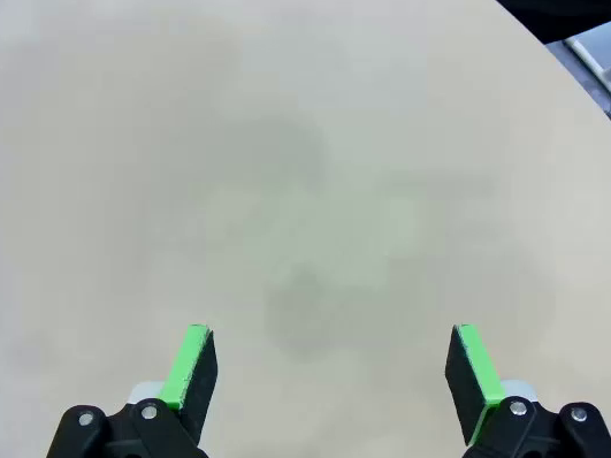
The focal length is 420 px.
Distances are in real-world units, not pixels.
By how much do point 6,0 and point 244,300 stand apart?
0.326m

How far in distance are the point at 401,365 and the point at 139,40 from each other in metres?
0.291

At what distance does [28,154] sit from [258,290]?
18.8 centimetres

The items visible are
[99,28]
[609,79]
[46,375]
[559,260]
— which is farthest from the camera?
[609,79]

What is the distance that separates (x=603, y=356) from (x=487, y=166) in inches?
8.04

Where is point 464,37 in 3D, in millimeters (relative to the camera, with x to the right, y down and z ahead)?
(131, -159, 304)

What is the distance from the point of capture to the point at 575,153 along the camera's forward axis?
308 millimetres

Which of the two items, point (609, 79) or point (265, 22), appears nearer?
point (265, 22)

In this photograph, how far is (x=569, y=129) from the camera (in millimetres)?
310

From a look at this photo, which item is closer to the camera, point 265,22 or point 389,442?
point 389,442

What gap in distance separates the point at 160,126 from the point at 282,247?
114 millimetres

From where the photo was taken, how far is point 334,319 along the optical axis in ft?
0.858

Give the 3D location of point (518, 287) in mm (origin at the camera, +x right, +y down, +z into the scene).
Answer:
(159, 44, 284)

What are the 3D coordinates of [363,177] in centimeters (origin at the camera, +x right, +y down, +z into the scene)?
(3.8, -3.4, 27.5)

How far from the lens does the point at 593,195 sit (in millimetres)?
306

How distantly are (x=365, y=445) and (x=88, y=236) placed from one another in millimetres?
229

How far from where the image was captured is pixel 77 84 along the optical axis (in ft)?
0.833

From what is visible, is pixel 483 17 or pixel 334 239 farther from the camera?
pixel 483 17

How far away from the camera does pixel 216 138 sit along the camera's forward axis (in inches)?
10.40

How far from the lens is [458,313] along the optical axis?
27.4 cm

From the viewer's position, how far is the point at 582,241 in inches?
11.76

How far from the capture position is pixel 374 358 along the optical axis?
0.262m

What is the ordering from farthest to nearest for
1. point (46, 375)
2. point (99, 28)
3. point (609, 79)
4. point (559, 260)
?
point (609, 79)
point (559, 260)
point (99, 28)
point (46, 375)
